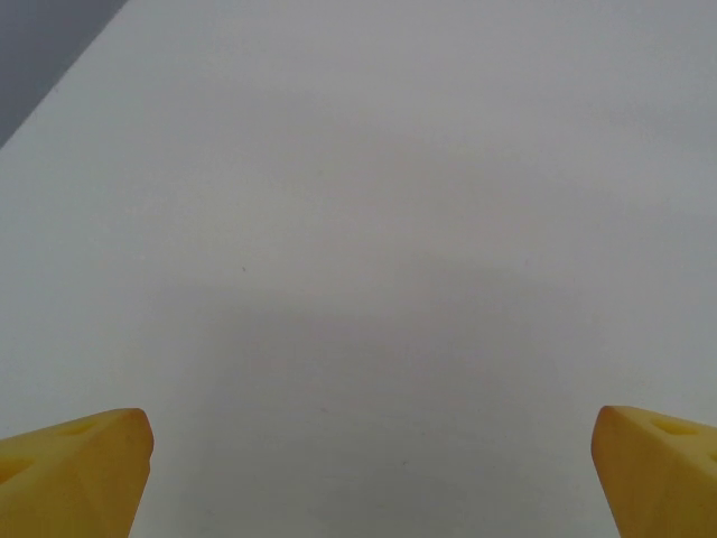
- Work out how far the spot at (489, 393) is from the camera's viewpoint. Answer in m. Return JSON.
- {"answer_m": 0.146}
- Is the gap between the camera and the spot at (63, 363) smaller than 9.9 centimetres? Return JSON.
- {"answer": false}
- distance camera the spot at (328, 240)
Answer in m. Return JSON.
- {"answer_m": 0.169}
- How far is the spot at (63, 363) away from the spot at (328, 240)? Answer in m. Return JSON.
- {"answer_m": 0.103}
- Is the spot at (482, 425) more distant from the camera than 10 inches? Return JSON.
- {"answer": false}
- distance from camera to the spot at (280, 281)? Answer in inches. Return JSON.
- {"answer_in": 6.4}
